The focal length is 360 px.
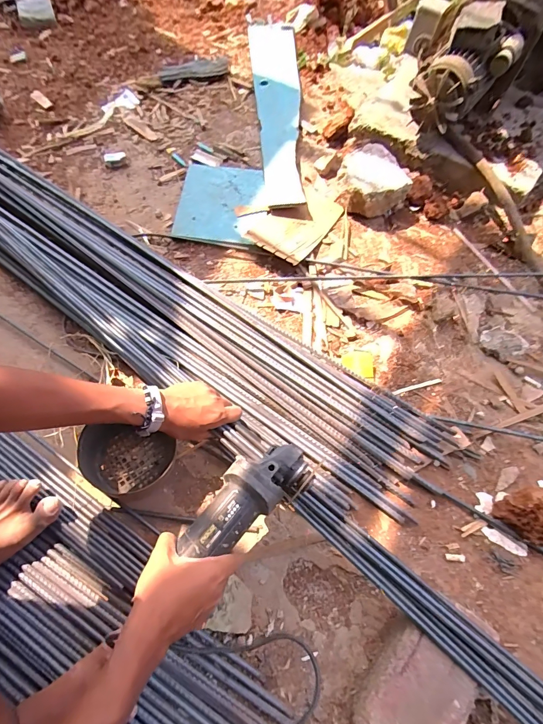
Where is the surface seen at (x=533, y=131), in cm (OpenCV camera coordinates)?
(55.6, -48.5, 92.3)

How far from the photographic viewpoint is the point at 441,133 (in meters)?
0.84

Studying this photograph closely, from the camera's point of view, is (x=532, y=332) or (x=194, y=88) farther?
(x=194, y=88)

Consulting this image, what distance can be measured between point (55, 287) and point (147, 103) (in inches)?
23.67

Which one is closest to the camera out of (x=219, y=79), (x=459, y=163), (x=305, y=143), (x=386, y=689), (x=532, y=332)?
(x=386, y=689)

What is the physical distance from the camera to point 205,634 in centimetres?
43.6

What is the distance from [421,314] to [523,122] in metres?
0.54

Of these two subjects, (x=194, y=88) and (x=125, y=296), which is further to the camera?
(x=194, y=88)

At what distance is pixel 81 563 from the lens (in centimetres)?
45.4

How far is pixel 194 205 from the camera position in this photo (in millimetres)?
825

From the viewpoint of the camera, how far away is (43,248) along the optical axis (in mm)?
715

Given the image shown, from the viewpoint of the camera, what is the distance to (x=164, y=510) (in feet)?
1.69

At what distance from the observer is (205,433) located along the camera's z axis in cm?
51.3

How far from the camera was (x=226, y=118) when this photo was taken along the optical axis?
1.00 m

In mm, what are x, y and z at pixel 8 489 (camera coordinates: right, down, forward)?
(-379, 184, 449)

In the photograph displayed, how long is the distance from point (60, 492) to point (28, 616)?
0.17 metres

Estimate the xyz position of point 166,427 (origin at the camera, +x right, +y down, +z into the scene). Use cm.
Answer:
(-15.1, 9.6, 47.4)

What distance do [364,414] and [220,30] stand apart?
1.29 metres

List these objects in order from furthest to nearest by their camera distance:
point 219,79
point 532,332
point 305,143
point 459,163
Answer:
point 219,79
point 305,143
point 459,163
point 532,332

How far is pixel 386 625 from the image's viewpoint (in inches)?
18.80

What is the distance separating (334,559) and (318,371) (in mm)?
304

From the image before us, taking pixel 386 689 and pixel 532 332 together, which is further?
pixel 532 332

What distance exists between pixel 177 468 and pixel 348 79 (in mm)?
1150
